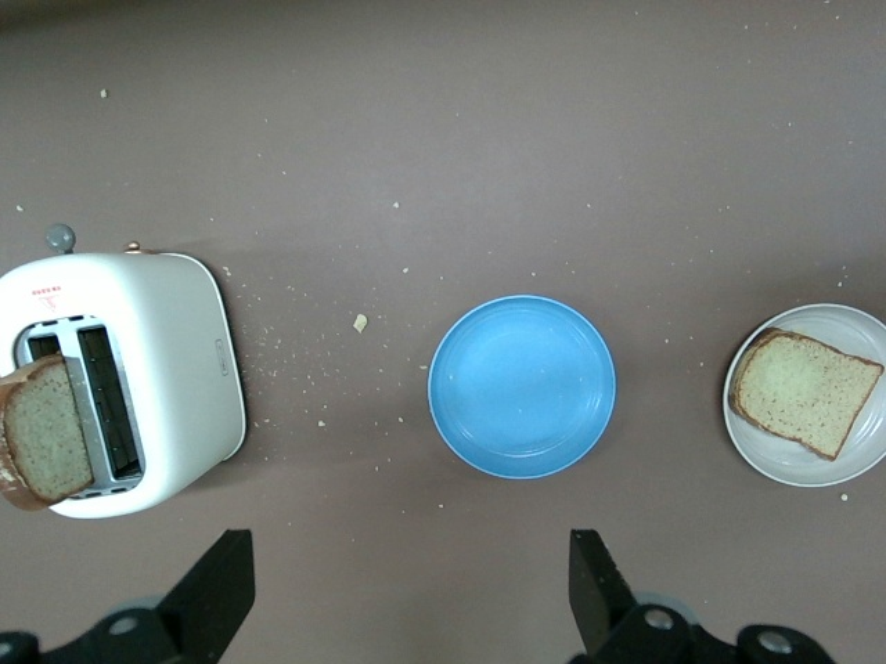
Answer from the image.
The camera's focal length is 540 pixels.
How broad is the blue plate in millimeters? Digits only.
198
Need the closer of the blue plate and the toaster to the camera.
toaster
